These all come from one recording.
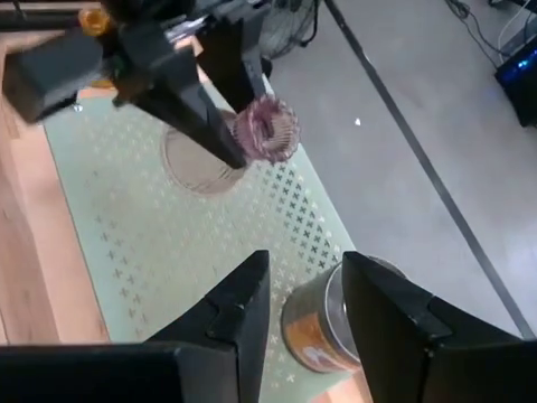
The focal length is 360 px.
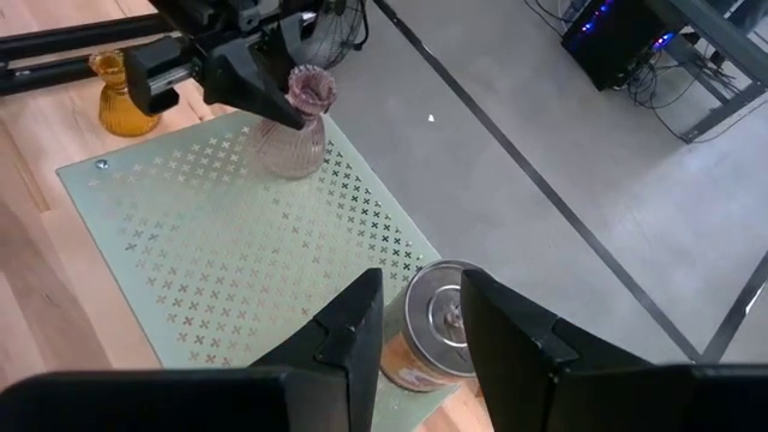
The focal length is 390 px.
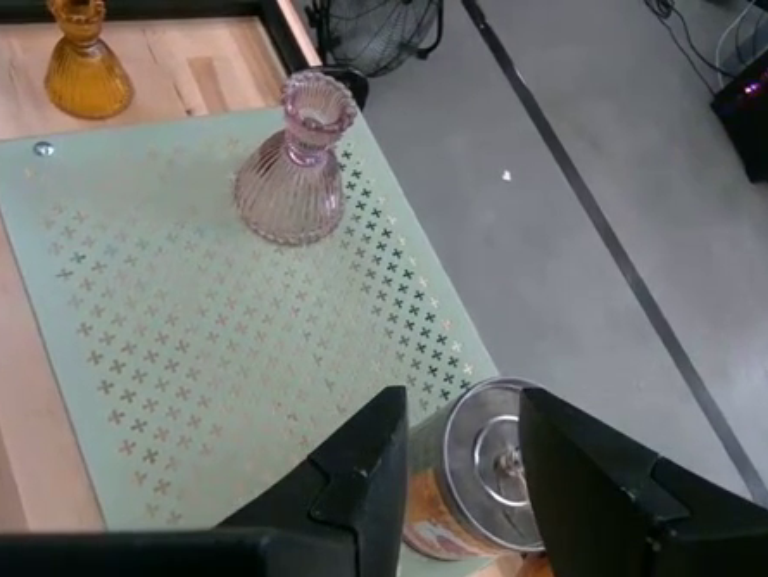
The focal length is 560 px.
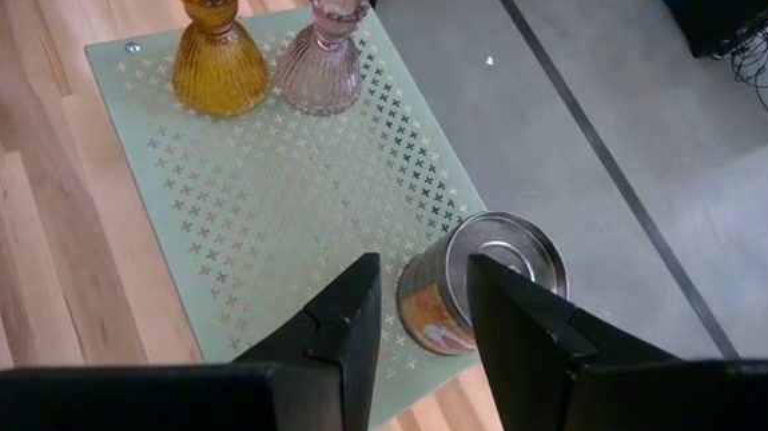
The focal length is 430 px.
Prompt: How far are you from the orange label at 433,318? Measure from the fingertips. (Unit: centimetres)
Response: ~15.1 cm

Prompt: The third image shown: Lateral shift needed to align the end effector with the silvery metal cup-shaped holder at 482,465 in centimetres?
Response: right 1.6 cm

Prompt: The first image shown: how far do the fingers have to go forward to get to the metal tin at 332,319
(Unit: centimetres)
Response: ~9.4 cm

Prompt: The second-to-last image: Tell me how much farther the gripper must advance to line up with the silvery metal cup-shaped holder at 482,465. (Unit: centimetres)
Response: ~10.4 cm

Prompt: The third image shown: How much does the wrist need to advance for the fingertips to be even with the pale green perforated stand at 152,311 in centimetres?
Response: ~18.1 cm

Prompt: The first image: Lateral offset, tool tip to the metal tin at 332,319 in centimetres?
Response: right 2.4 cm

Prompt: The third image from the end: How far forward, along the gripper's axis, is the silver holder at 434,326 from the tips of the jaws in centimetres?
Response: ~10.4 cm

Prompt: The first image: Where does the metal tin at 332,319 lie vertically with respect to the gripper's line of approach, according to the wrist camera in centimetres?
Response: down 9.6 cm

